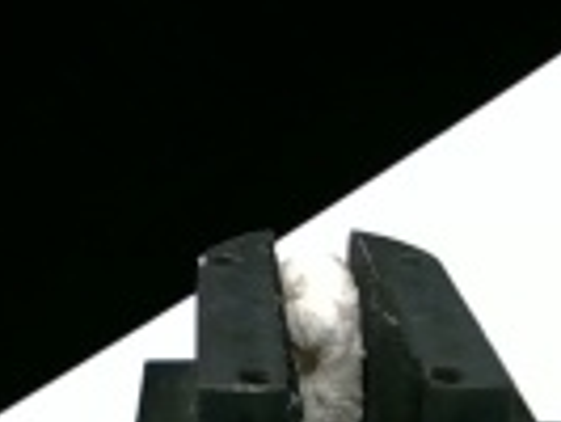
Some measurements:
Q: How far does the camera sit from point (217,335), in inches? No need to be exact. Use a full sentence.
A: In camera coordinates, point (217,335) has a depth of 3 inches.
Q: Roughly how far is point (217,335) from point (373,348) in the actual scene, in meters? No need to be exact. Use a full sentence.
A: distance from point (217,335) to point (373,348) is roughly 0.02 meters
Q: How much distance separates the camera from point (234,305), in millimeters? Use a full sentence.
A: From the lens, point (234,305) is about 92 millimeters away.
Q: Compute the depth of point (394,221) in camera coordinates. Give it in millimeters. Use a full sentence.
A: Point (394,221) sits 487 millimeters from the camera.
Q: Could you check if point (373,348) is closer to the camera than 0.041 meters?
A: No.
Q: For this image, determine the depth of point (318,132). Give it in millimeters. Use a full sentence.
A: Point (318,132) appears at a camera distance of 1257 millimeters.
